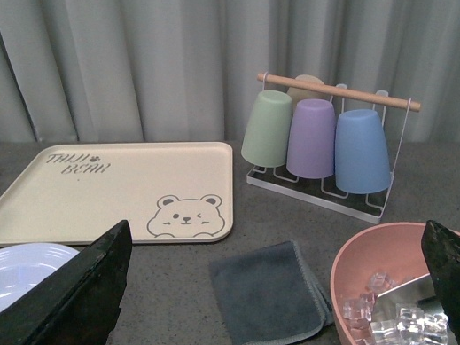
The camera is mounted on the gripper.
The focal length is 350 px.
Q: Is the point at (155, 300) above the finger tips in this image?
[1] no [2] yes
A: 1
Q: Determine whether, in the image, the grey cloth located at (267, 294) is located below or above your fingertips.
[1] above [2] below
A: 2
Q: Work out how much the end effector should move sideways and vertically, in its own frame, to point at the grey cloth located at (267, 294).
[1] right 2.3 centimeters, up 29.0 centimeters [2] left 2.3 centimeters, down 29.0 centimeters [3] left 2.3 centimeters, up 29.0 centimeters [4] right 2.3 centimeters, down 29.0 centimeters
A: 4
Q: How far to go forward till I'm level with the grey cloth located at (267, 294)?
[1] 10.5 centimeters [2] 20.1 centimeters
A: 2
